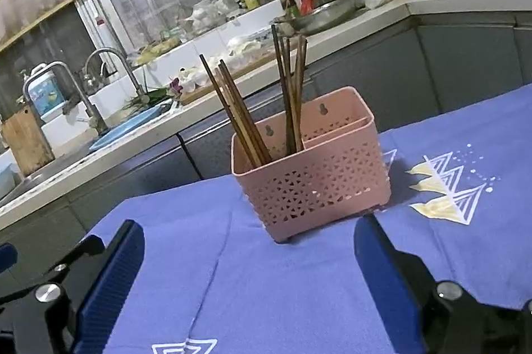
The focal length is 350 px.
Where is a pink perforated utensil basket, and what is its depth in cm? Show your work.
Pixel: (337, 178)
Opposite edges: (243, 190), (377, 140)
Apparent size = sqrt((377 - 243)^2 + (190 - 140)^2) = 143 px
Real size ≈ 15.5 cm
Depth = focal length * real size / apparent size = 350 * 15.5 / 143 = 37.9 cm
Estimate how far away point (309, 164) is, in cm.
36.1
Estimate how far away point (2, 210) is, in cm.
88.5
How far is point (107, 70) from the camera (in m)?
1.393
